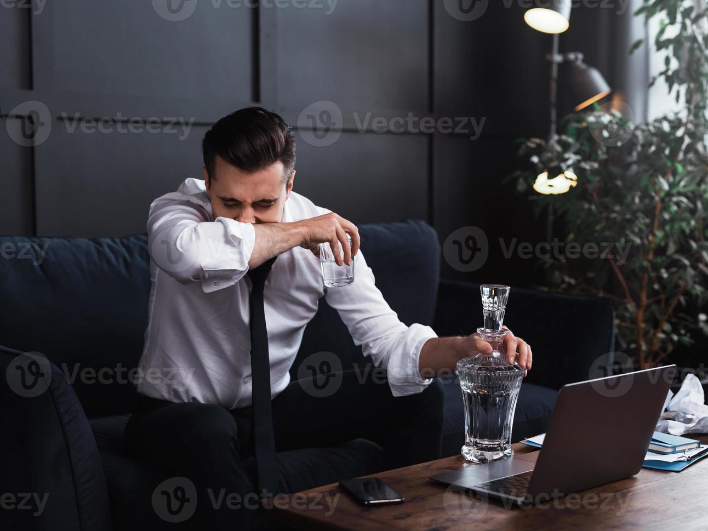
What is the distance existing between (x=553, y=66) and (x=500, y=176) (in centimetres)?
52

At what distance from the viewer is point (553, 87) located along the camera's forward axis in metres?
3.67

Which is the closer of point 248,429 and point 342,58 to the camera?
point 248,429

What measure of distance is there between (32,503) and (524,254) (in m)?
2.85

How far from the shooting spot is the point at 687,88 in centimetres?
321

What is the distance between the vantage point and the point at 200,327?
5.97ft

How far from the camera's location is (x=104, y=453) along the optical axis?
70.6 inches

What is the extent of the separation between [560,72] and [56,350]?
2.40 m

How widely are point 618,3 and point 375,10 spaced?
1.17m

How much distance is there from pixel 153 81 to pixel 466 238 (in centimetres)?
158

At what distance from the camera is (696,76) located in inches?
123

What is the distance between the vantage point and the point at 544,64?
3937mm

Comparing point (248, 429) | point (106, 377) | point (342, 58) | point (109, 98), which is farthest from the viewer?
point (342, 58)

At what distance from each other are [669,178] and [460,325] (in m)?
1.06

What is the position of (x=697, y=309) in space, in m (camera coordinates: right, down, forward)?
(1.51, 0.19, 3.75)

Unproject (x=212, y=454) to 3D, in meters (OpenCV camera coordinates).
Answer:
(-0.25, 0.34, 1.53)

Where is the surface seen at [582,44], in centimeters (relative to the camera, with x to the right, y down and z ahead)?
(103, -100, 387)

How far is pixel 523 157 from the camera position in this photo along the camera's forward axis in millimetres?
3839

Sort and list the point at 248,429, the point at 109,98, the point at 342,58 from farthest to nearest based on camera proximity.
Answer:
the point at 342,58, the point at 109,98, the point at 248,429

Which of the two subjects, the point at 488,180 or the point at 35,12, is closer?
the point at 35,12

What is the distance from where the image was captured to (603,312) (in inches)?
97.5

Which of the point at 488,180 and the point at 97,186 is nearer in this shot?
the point at 97,186

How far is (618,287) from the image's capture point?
3.64 metres
